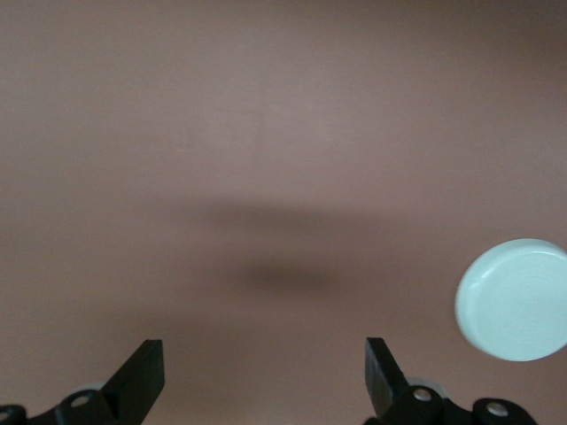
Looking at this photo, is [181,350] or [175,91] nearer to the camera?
[175,91]

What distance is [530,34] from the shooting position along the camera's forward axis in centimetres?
42.5

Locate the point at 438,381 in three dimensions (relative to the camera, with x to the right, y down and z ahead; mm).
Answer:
(222, 241, 498)

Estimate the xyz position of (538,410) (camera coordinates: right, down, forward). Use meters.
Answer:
(0.374, 0.288, 0.507)

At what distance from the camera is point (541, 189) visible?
17.94 inches

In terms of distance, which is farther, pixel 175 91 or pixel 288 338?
pixel 288 338

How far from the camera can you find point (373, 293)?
1.562 feet

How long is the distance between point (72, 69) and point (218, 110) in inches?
7.46

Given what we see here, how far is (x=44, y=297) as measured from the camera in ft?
1.556

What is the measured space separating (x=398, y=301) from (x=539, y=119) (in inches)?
11.86

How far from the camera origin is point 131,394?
121 millimetres

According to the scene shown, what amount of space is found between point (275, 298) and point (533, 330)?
366 mm

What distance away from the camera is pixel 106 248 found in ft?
1.521

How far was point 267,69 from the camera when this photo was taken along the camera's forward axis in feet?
1.408

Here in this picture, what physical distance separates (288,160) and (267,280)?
16.4 cm

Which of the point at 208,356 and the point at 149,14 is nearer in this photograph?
the point at 149,14

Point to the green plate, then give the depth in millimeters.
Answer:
(515, 299), 471 millimeters

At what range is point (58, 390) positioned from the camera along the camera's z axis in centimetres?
49.6
